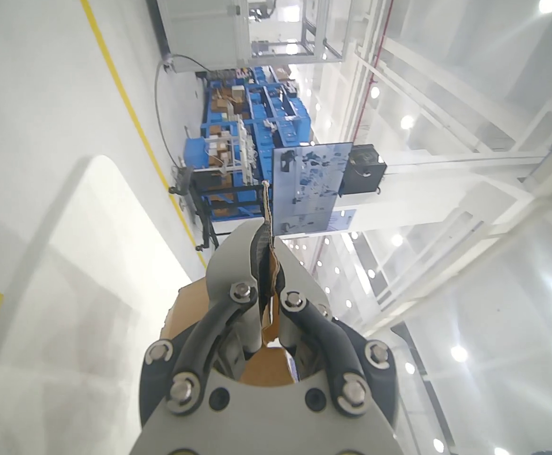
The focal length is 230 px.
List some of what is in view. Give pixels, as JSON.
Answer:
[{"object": "carton", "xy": [189, 313]}]

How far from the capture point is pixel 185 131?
3.086m

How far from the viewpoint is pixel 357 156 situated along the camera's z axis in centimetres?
373.8

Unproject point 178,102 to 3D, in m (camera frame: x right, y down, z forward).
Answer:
(-1.252, -1.609, 2.903)

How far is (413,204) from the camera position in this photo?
4.066 m

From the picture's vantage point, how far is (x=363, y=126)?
18.892ft

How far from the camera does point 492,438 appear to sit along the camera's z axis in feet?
10.359

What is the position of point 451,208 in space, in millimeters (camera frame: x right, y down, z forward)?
(3393, -374, 4346)

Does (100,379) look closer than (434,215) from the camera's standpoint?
Yes

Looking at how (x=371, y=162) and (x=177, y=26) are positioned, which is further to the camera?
(x=371, y=162)

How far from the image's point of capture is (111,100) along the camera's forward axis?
131.0cm

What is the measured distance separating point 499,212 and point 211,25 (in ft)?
16.248

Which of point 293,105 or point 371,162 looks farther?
point 293,105

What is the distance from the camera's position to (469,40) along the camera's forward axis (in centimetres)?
351.8

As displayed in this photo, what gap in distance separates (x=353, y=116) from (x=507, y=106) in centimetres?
302.9

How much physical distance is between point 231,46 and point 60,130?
2.259 meters

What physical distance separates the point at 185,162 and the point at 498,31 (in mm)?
4957

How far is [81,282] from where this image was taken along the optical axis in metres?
0.164
